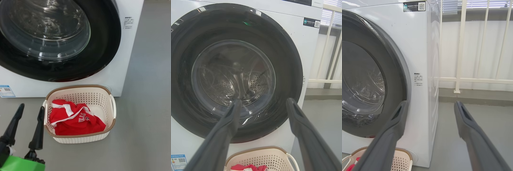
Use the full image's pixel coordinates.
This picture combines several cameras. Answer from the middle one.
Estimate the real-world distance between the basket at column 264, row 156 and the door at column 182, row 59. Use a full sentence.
From the basket at column 264, row 156 to the door at column 182, row 59 it is 563 mm.
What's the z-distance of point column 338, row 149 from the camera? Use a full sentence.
From the lens, point column 338, row 149 is about 745 mm away.
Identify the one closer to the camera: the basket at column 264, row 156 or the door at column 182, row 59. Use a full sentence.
Checking the basket at column 264, row 156 against the door at column 182, row 59, the one with less depth is the door.
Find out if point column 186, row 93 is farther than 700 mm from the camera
no
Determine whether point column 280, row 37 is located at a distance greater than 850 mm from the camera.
no
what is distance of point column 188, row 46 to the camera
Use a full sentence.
From where the picture was taken, point column 188, row 46 is about 368 mm away.
